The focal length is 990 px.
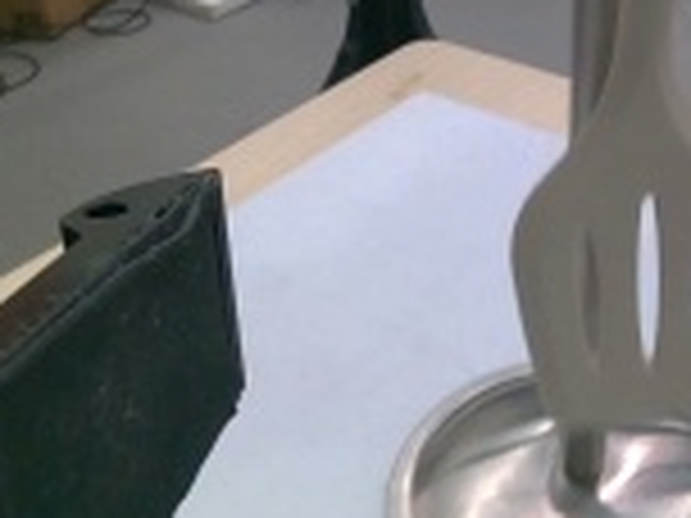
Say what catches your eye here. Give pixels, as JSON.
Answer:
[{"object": "spatula", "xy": [643, 283]}]

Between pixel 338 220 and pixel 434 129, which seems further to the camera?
pixel 434 129

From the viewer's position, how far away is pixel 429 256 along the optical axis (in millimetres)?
519

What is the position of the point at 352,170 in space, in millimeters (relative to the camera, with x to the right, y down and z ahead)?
(6, -52, 592)

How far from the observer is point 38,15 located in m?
2.27

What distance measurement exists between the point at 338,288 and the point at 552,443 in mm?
149

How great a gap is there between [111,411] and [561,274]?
0.765 feet

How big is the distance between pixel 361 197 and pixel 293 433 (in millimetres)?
175

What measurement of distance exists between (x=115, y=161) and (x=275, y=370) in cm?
145.4

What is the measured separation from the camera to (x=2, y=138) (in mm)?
1956

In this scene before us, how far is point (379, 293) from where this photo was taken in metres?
0.50

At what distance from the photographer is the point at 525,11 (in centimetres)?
228.5

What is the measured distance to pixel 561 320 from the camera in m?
0.30

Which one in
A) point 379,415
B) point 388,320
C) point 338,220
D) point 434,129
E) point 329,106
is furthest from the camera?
point 329,106

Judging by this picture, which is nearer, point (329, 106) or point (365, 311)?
point (365, 311)

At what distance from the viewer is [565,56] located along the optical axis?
209.1 centimetres

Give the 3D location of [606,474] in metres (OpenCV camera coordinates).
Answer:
(0.102, 0.085, 0.384)

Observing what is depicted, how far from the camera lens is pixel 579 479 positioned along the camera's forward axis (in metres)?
0.37
